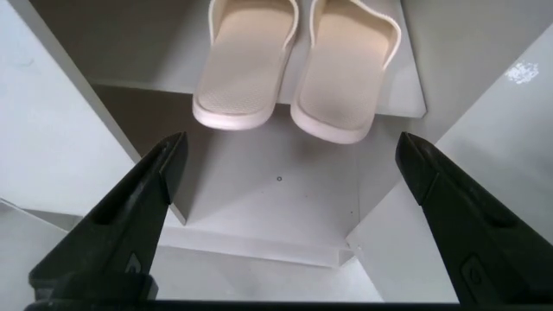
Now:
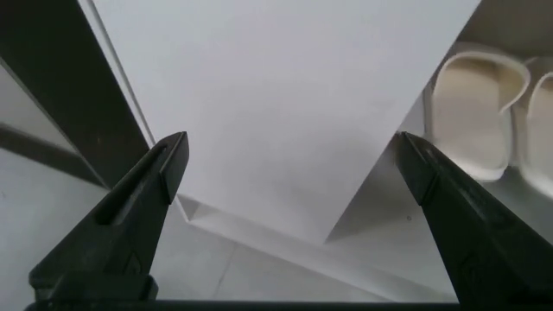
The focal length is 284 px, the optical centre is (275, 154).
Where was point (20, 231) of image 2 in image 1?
out of view
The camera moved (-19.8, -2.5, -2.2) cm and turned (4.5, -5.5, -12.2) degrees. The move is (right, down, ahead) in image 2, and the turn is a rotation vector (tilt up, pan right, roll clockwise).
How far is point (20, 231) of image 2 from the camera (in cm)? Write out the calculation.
Same point in image 1: out of view, so can't triangulate
Depth ≈ 61.7 cm
